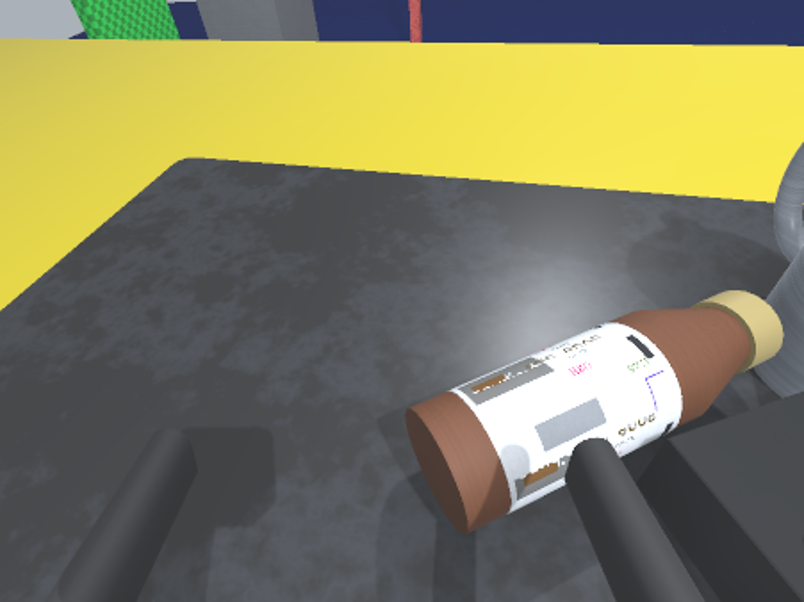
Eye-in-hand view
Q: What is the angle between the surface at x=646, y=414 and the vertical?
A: approx. 32 deg
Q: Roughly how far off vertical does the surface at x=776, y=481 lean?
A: approx. 90 deg
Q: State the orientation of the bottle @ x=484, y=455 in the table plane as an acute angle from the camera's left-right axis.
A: approx. 25 deg
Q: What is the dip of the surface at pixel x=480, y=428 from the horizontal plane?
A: approx. 10 deg
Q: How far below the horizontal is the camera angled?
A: approx. 43 deg
